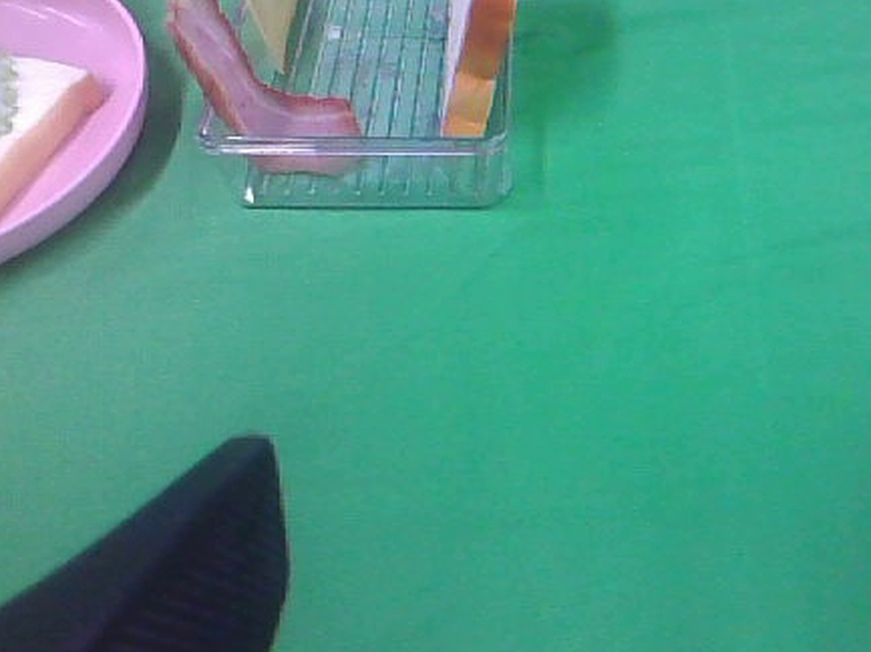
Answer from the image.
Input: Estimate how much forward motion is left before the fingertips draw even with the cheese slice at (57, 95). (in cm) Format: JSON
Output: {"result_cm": 36.8}
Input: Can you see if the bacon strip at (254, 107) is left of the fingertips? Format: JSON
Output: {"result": true}
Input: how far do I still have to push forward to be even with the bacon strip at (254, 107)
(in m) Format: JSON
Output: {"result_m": 0.357}
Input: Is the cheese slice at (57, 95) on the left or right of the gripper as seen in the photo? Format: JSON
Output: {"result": "left"}
